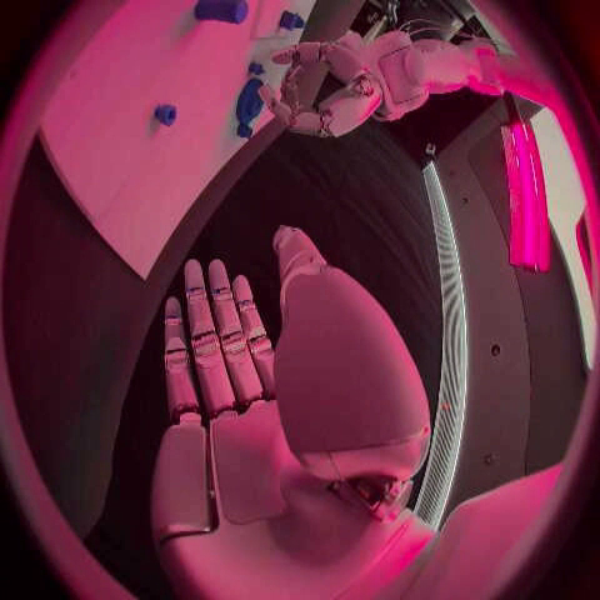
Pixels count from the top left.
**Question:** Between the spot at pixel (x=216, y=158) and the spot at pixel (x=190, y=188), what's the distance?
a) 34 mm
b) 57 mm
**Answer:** b

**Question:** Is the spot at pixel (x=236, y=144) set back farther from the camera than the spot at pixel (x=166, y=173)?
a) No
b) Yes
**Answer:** b

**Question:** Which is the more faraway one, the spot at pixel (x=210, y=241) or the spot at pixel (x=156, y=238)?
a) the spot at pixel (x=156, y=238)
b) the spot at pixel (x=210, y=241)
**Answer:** b

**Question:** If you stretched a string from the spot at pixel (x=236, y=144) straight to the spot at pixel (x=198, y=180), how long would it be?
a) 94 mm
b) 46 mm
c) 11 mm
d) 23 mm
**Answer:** a

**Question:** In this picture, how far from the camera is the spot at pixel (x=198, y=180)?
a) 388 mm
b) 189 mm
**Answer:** b

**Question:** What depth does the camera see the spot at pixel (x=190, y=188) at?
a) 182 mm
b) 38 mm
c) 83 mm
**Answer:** a

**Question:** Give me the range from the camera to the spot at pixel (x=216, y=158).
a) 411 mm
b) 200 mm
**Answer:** b

